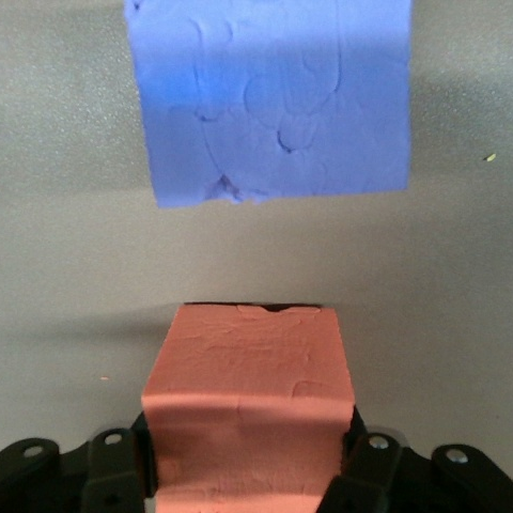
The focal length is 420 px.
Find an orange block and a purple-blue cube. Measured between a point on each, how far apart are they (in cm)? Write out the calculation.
Orange block: at (247, 374), depth ≈ 12.5 cm
Purple-blue cube: at (273, 96), depth ≈ 9.2 cm
Offset across the image ≈ 7.1 cm
Depth offset = 12.5 - 9.2 = 3.3 cm
Distance = sqrt(offset across the image^2 + depth offset^2) = sqrt(7.1^2 + 3.3^2) = 7.8 cm
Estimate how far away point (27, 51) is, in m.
0.139
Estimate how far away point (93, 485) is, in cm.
8.8
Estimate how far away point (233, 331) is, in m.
0.149
